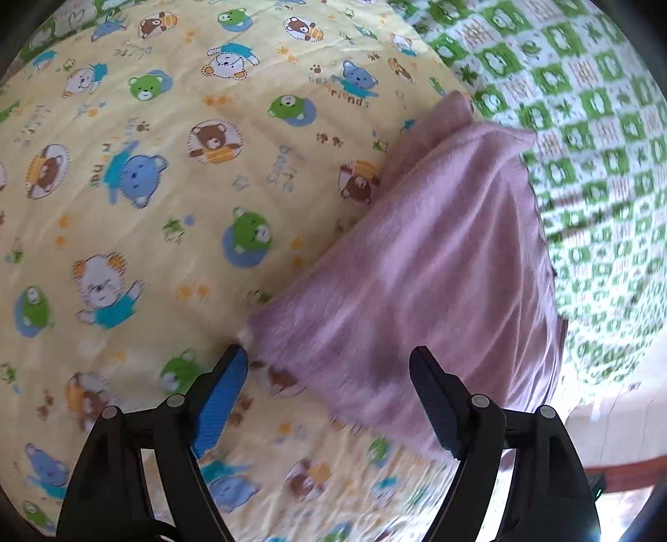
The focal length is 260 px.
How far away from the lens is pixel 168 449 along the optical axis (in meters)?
0.046

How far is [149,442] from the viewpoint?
53 millimetres

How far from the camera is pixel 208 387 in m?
0.075

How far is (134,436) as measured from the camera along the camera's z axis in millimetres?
52

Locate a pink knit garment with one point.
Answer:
(438, 267)

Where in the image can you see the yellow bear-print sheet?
[167,209]
